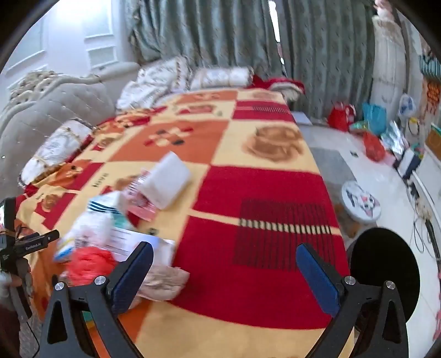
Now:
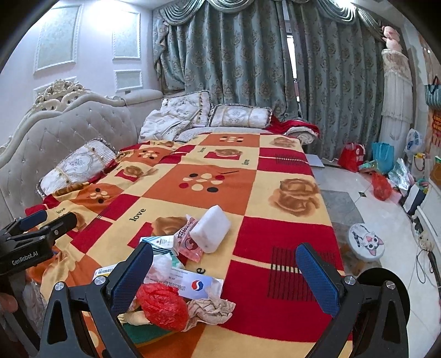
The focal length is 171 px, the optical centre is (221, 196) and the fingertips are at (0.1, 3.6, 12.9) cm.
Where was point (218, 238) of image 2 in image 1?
[173, 189]
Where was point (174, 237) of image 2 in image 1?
[122, 193]
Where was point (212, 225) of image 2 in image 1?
[165, 175]
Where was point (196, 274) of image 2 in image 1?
[144, 235]
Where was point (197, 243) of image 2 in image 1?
[147, 198]
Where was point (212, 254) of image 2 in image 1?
[167, 210]
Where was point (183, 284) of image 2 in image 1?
[127, 248]
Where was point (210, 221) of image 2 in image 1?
[163, 171]
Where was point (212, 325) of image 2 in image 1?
[158, 302]
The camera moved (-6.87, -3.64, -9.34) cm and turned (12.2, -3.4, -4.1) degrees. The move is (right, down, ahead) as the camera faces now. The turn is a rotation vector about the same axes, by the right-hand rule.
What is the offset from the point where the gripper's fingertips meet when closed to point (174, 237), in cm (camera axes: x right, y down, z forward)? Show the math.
In image 1: (122, 193)
Lens distortion: too large to triangulate
Depth ≈ 29.7 cm
Right of the camera ≈ -8.6 cm
Down from the camera ≈ 7.5 cm
From the fingertips = (right, down, depth) − fingertips = (-8.6, 7.5, 29.7) − (0.1, 3.6, 12.9) = (-8.7, 3.9, 16.8) cm
Between the fingers? no
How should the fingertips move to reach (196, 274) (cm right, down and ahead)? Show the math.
In image 1: (144, 235)
Lens distortion: too large to triangulate
Depth ≈ 25.2 cm
Right of the camera ≈ -4.0 cm
Down from the camera ≈ 12.6 cm
From the fingertips = (right, down, depth) − fingertips = (-4.0, 12.6, 25.2) − (0.1, 3.6, 12.9) = (-4.1, 9.0, 12.3) cm
Between the fingers? no
